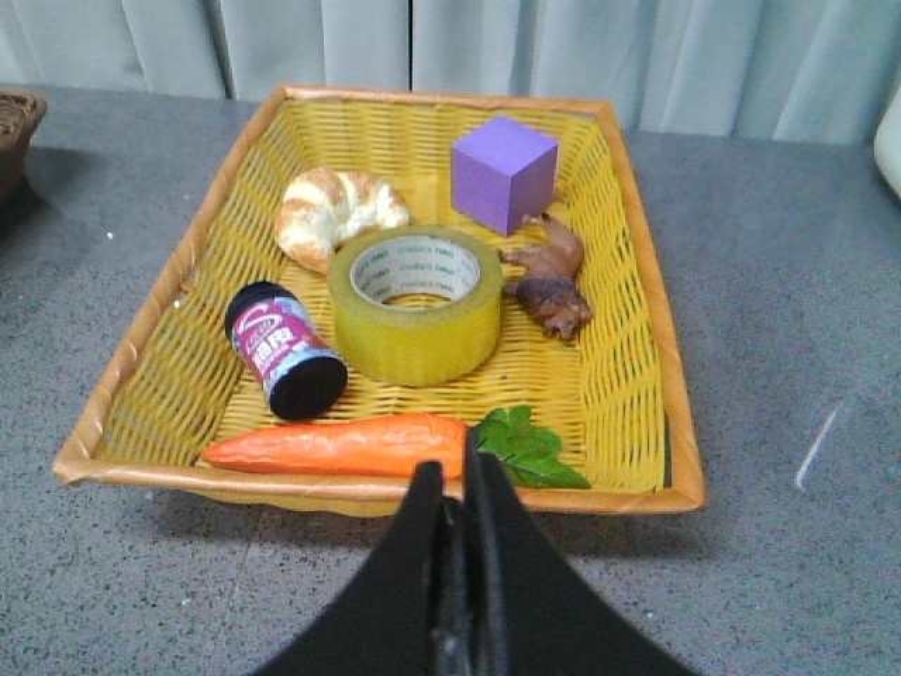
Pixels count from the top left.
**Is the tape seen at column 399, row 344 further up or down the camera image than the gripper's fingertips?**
Up.

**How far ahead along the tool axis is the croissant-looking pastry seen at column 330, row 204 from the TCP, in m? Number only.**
0.398

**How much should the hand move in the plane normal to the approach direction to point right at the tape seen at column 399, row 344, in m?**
left by 0.032, down by 0.082

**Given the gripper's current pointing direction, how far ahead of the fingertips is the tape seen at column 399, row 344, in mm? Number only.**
272

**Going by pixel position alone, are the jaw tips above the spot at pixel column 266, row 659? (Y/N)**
Y.

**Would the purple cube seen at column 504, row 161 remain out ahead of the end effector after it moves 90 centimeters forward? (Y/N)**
N.

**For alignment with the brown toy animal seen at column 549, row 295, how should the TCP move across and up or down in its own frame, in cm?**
right by 6.3, down by 7.3

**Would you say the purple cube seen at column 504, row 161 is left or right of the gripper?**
right

